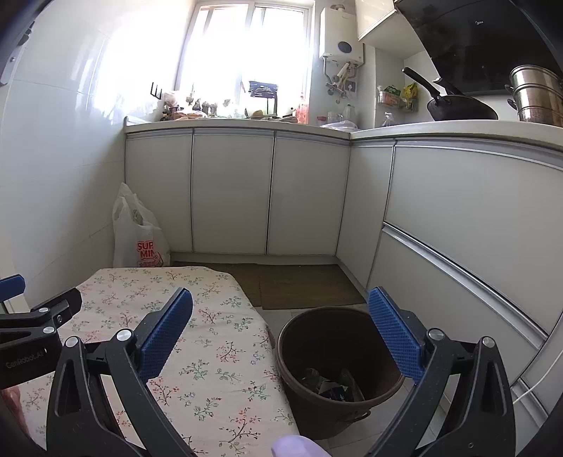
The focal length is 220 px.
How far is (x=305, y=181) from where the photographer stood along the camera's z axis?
42.72 inches

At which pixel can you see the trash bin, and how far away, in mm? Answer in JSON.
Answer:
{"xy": [338, 369], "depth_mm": 487}

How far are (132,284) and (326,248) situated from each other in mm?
997

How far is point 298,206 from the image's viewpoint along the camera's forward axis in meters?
1.123

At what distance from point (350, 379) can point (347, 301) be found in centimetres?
52.9

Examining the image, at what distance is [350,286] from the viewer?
1.077 m

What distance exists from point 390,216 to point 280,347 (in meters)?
0.626

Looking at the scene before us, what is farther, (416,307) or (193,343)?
(416,307)

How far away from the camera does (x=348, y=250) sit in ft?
3.594

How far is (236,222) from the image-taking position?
3.616ft

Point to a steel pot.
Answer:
(538, 95)

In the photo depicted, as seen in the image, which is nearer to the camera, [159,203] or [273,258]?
[159,203]

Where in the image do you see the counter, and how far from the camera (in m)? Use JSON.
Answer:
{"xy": [422, 132], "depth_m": 0.512}

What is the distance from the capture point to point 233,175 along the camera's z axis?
1.023 metres

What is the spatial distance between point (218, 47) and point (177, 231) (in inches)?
60.97

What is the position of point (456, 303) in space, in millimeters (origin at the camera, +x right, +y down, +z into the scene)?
(452, 192, 400)

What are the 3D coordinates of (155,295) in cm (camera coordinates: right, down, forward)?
(-32.7, 17.0, 47.4)

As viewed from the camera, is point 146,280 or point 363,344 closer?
point 363,344

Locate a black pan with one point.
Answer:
(454,105)

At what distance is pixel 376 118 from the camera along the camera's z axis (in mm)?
1233

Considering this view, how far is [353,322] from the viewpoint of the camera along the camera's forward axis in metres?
0.455
